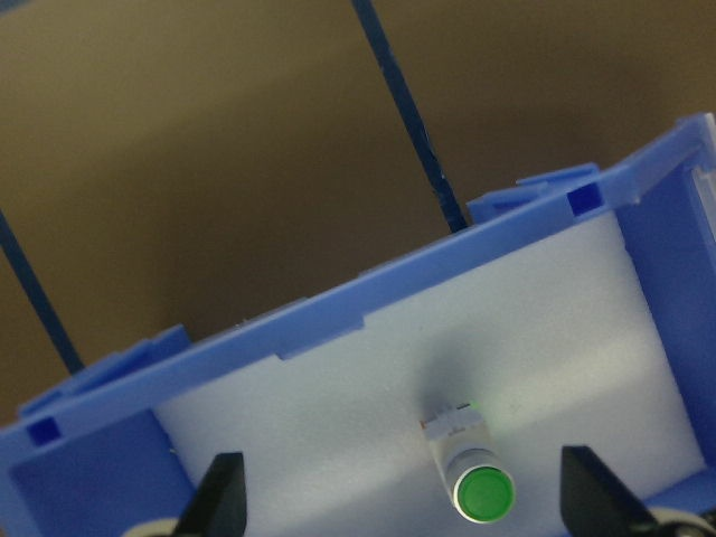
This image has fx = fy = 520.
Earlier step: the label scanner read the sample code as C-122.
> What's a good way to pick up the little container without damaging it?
Grip it gently around its sides and lift it slowly, in case it is fragile.
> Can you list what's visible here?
A blue plastic bin with a white bottom, a small vial with a green top, two dark gripper fingers, and a brown surface with dark lines.
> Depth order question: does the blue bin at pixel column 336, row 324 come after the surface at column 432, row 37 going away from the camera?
no
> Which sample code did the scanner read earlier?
C-122
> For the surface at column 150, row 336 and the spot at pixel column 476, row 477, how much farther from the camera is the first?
approximately 43 millimetres
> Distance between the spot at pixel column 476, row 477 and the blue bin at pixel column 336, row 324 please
approximately 138 millimetres
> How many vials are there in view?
Just one
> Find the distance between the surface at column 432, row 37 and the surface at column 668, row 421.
approximately 264 millimetres
